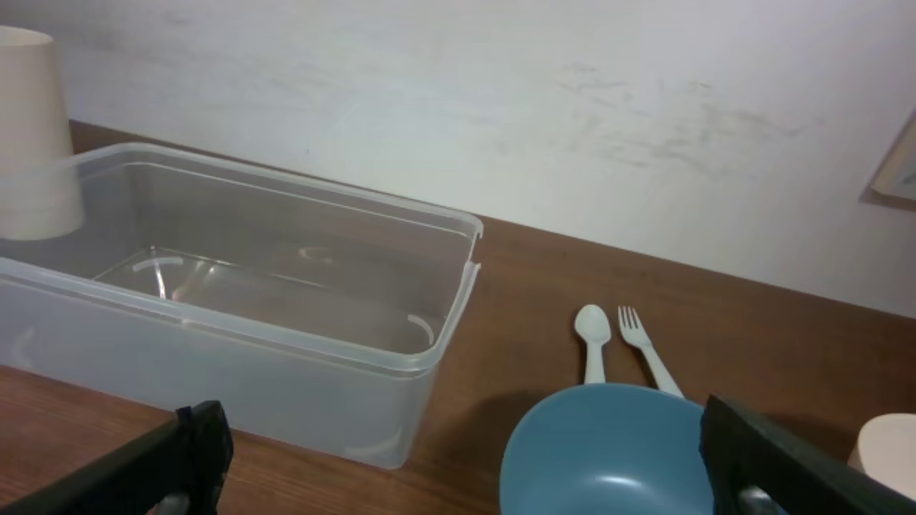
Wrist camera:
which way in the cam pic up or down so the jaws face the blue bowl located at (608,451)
Down.

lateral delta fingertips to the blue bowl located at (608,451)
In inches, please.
3.7 inches to the right.

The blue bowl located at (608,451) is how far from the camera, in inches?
11.1 inches.

